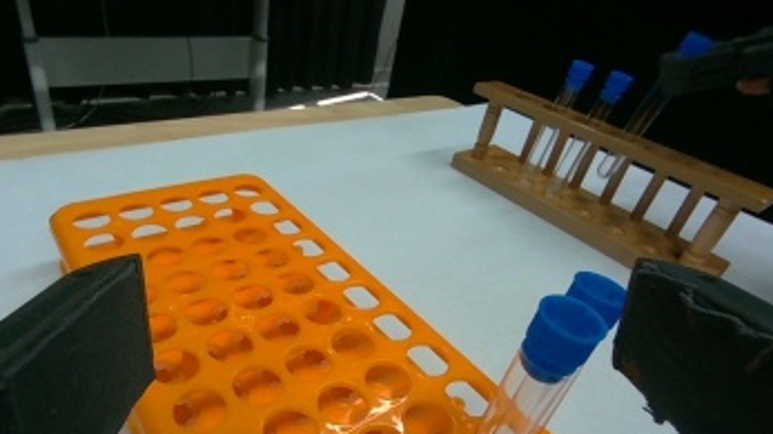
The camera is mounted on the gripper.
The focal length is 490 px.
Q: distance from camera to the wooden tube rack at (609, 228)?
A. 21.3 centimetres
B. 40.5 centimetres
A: B. 40.5 centimetres
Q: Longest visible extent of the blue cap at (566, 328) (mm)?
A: 22 millimetres
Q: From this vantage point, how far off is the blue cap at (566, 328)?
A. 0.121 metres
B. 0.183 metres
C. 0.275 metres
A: A. 0.121 metres
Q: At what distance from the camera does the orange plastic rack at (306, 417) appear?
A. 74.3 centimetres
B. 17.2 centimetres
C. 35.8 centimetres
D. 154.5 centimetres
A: B. 17.2 centimetres
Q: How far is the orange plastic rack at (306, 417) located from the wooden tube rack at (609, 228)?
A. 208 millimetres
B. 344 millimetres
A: B. 344 millimetres
